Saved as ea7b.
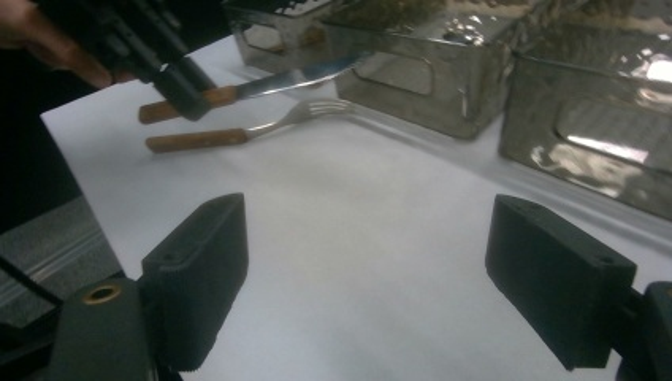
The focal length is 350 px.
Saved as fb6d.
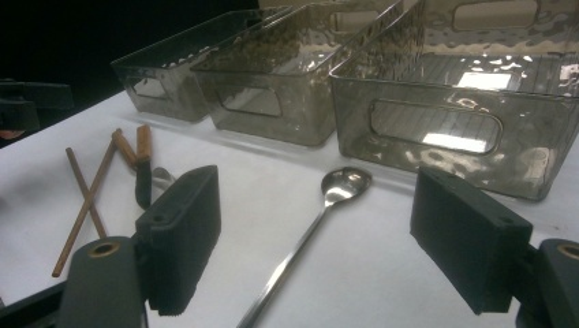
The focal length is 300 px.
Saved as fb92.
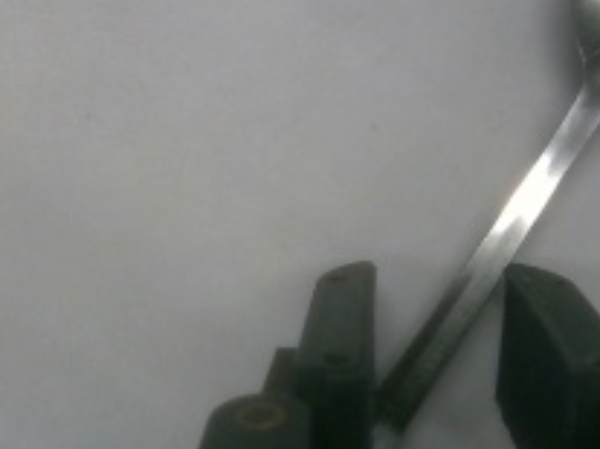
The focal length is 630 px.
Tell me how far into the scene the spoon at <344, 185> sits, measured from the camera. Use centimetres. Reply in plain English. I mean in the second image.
The spoon at <344, 185> appears at a camera distance of 24.2 cm.
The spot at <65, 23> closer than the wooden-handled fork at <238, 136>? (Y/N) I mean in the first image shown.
Y
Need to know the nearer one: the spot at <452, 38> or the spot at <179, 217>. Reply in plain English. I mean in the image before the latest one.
Of the two, the spot at <452, 38> and the spot at <179, 217>, the one nearest the camera is the spot at <179, 217>.
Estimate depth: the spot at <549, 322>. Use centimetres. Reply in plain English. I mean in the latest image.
Looking through the camera, the spot at <549, 322> is about 7.3 cm away.
